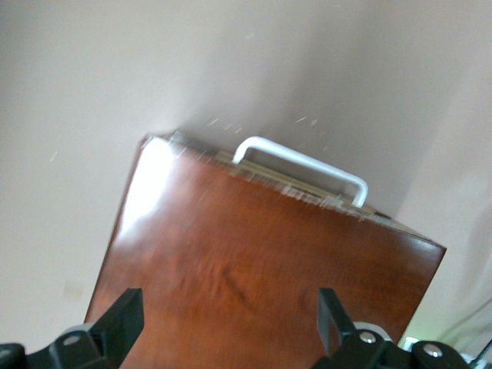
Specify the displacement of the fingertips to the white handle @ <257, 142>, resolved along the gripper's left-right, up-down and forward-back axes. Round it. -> It's 1 inch right, 4 inches up and 7 inches forward.
